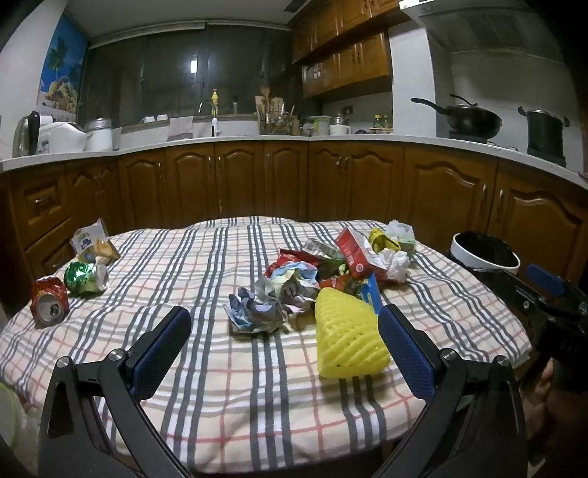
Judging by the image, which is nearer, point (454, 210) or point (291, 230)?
point (291, 230)

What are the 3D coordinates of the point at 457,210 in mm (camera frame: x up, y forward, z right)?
(120, 676, 667)

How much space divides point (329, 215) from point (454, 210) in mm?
936

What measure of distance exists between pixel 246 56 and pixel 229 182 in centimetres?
156.5

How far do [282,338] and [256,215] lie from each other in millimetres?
1510

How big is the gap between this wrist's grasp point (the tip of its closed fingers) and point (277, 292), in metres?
0.127

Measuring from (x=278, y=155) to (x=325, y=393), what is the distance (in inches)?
64.40

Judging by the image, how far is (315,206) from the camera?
1.706m

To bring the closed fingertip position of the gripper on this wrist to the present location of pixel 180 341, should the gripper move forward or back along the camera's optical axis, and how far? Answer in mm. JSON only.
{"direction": "back", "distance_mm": 40}

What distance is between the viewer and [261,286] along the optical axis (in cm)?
25.9

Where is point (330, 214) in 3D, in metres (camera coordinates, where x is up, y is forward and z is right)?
(0.193, 1.537, 0.330)

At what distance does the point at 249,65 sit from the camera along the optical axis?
1840 mm

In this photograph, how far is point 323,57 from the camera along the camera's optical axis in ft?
5.184

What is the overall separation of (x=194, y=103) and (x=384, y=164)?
6.063 ft

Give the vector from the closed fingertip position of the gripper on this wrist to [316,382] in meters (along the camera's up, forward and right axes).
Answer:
(-0.092, 0.045, 0.031)

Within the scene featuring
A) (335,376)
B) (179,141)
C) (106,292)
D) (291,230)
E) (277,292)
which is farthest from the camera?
(179,141)

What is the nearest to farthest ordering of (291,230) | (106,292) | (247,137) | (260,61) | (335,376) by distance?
(335,376)
(106,292)
(291,230)
(247,137)
(260,61)

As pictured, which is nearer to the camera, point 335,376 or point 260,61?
point 335,376

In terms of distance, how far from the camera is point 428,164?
2.498ft

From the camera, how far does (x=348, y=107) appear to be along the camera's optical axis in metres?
1.872

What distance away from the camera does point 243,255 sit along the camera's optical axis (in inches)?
16.93

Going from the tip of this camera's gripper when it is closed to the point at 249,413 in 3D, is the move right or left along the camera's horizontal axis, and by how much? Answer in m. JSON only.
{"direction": "left", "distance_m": 0.027}

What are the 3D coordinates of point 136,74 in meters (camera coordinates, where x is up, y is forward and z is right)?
(1.695, 1.452, -1.484)

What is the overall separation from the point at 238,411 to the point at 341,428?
8.5 centimetres

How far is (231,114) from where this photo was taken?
1845mm

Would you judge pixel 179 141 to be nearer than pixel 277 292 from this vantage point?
No

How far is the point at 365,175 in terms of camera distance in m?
1.145
